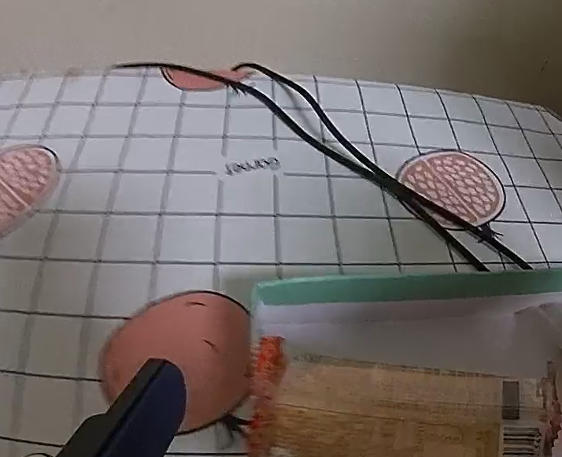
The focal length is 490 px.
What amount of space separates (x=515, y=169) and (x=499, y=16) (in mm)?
156

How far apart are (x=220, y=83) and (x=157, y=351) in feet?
0.618

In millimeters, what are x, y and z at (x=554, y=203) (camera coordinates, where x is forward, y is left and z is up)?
(269, -171, 16)

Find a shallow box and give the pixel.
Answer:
[467, 287]

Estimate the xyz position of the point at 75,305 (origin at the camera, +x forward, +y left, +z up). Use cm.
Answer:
(20.6, 9.6, -3.4)

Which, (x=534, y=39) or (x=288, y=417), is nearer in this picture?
(x=288, y=417)

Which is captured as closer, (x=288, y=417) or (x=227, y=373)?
(x=288, y=417)

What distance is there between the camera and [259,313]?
18.0 centimetres

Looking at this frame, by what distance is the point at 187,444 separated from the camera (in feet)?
0.565

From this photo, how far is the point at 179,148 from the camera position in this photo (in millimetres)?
272

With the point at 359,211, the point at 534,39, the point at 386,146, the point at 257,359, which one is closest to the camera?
the point at 257,359

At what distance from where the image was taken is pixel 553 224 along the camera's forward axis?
0.257m

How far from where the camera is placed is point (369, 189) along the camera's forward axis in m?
0.263

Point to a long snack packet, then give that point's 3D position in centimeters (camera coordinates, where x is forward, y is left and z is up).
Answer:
(401, 429), at (12.5, -3.2, -5.7)

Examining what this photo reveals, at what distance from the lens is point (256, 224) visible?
24.2 centimetres

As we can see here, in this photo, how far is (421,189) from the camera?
0.871ft

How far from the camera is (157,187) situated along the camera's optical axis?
25.3cm

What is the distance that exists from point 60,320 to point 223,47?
0.267m
